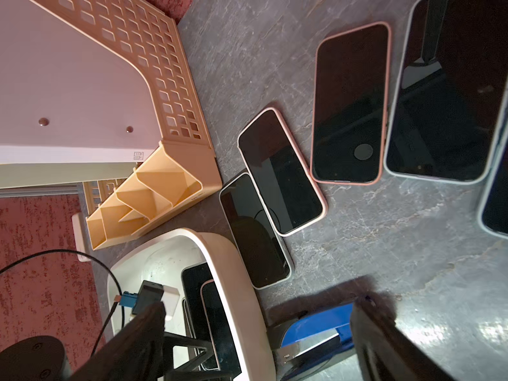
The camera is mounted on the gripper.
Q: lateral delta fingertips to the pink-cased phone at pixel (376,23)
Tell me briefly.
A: 12 cm right, more or less.
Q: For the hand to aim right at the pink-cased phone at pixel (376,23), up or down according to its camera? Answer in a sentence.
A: Shift up.
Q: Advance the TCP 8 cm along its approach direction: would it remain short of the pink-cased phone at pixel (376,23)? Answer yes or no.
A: yes
